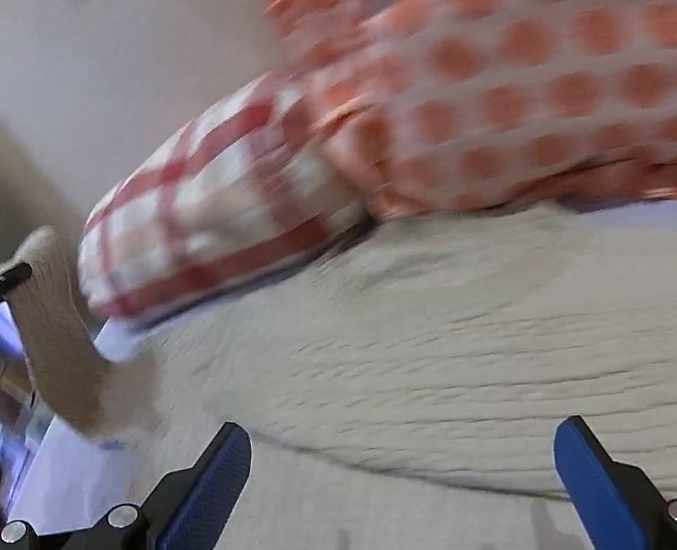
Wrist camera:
### How far off is the point at (407, 94) from whoever took this picture (millimeters)?
about 258 mm

### For the point at (664, 65) and the point at (38, 210), whose distance to the camera is larger?
the point at (38, 210)

### The point at (426, 432) or the point at (572, 450): which one is nearer the camera?
the point at (572, 450)

